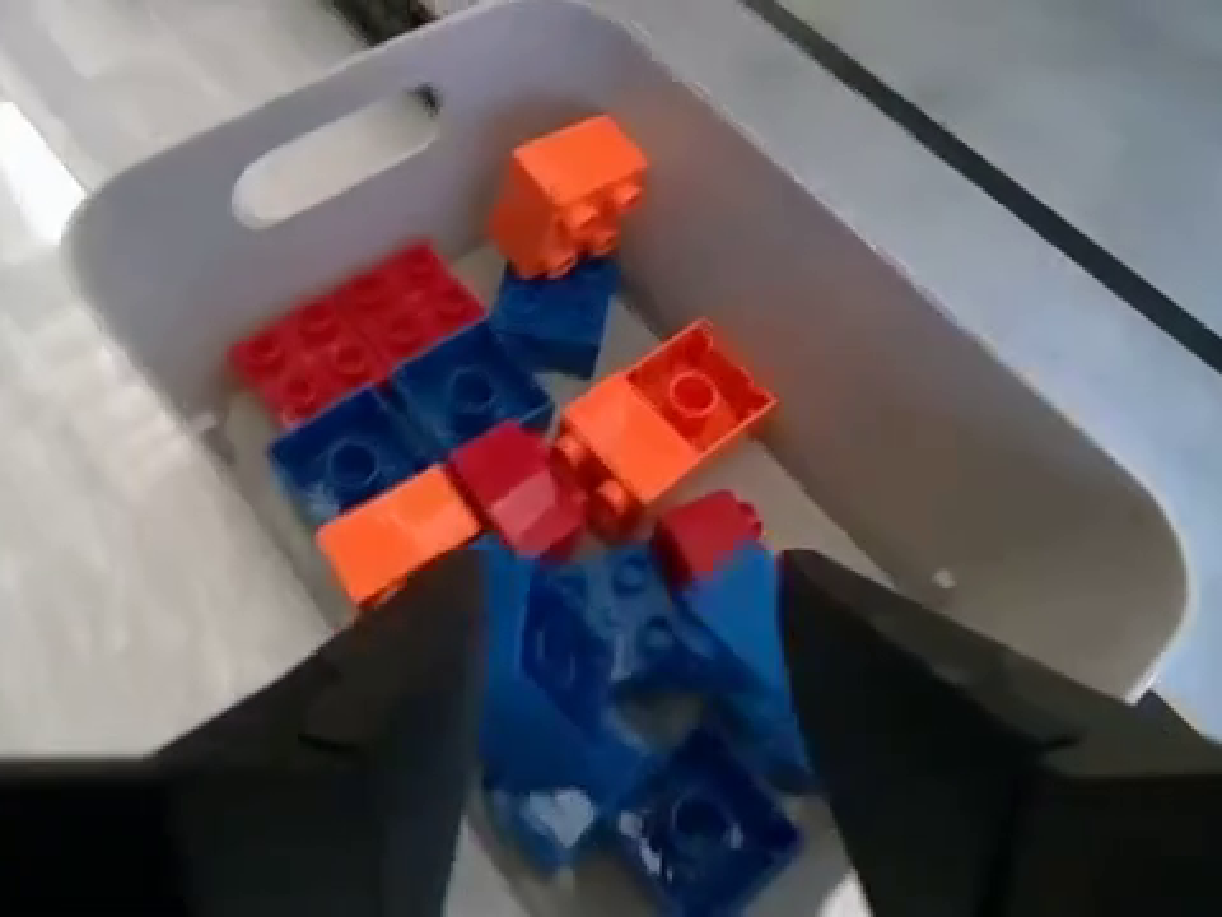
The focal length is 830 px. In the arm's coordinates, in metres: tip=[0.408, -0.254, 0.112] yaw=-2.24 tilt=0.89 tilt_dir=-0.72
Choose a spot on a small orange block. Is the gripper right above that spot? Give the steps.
Small orange block: pixel (568, 192)
Where the gripper would land: (582, 719)
Gap right in the picture ≈ -0.004 m
Gap up in the picture ≈ 0.122 m
Picture right, in the arm's axes = (cos(yaw), sin(yaw)) = (cos(-2.24), sin(-2.24)) = (-0.620, -0.784)
Picture up, in the arm's axes = (-sin(yaw), cos(yaw)) = (0.784, -0.620)
Move = gap right × picture right + gap up × picture up = -0.004 × (-0.620, -0.784) + 0.122 × (0.784, -0.620) = (0.098, -0.073) m
New position = tip + move = (0.408, -0.254) + (0.098, -0.073) = (0.506, -0.327) m
Length of the move = √(0.098² + (-0.073)²) = 0.122 m
Lined up (within 0.02 m)? 0.122 ≥ 0.02, so no
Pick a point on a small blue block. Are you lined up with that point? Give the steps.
Small blue block: pixel (350, 454)
Where the gripper would land: (582, 719)
Gap right in the picture ≈ -0.056 m
Gap up in the picture ≈ 0.066 m
Picture right, in the arm's axes = (cos(yaw), sin(yaw)) = (cos(-2.24), sin(-2.24)) = (-0.620, -0.784)
Picture up, in the arm's axes = (-sin(yaw), cos(yaw)) = (0.784, -0.620)
Move = gap right × picture right + gap up × picture up = -0.056 × (-0.620, -0.784) + 0.066 × (0.784, -0.620) = (0.086, 0.003) m
New position = tip + move = (0.408, -0.254) + (0.086, 0.003) = (0.494, -0.251) m
Length of the move = √(0.086² + 0.003²) = 0.086 m
Lined up (within 0.02 m)? 0.086 ≥ 0.02, so no
